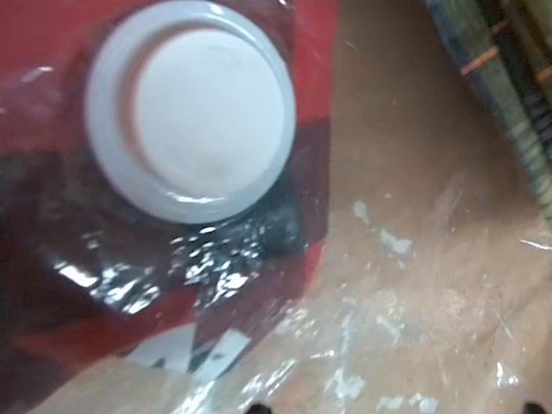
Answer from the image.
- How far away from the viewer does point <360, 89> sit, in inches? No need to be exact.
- 8 inches
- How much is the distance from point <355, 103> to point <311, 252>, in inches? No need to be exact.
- 3 inches
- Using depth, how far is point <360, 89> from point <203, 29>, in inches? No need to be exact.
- 4 inches
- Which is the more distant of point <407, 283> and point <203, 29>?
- point <407, 283>
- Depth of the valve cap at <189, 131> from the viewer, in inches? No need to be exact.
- 5 inches
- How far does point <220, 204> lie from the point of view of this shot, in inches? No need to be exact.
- 5 inches
